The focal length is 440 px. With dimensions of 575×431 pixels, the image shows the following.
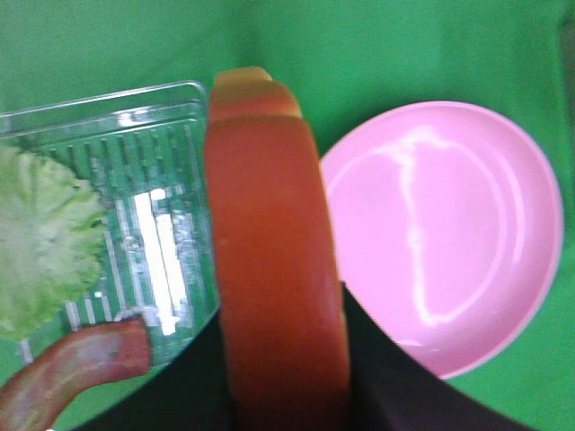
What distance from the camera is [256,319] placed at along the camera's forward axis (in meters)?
0.07

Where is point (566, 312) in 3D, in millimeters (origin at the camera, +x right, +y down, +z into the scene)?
(239, 99, 381)

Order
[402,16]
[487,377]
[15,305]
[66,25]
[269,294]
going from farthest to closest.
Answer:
[487,377], [402,16], [66,25], [15,305], [269,294]

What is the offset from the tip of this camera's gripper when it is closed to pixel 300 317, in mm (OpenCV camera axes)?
(2, -13, -54)

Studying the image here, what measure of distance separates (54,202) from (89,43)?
0.356 feet

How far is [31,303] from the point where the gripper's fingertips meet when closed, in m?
0.22

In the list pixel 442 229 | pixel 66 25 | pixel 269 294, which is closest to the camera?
pixel 269 294

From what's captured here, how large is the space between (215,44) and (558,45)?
0.865 ft

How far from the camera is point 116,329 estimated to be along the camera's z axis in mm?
313

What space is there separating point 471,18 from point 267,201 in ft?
1.08

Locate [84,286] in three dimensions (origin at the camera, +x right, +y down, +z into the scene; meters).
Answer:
(-0.139, 0.063, 0.310)

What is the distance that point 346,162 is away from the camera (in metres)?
0.32

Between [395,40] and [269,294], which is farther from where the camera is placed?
[395,40]

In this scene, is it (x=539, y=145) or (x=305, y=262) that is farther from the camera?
(x=539, y=145)

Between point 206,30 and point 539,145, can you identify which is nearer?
point 206,30

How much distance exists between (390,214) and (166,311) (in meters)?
0.18

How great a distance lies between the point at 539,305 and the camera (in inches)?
14.74

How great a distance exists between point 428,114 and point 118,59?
0.707 ft

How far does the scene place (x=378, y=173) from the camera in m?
0.33

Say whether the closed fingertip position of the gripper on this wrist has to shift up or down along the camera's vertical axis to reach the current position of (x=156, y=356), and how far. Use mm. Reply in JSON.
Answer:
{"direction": "down", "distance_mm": 85}

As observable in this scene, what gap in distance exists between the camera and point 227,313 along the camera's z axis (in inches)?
2.65

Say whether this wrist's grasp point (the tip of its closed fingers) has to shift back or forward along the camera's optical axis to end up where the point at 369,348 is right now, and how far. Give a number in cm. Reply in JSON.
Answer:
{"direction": "back", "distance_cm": 3.8}

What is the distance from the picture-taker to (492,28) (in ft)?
1.11

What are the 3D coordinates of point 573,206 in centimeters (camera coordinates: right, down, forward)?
(23.7, 0.9, 36.8)

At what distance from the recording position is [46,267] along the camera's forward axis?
0.29 metres

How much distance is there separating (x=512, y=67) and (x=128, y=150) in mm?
293

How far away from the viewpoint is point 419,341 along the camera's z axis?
0.35 m
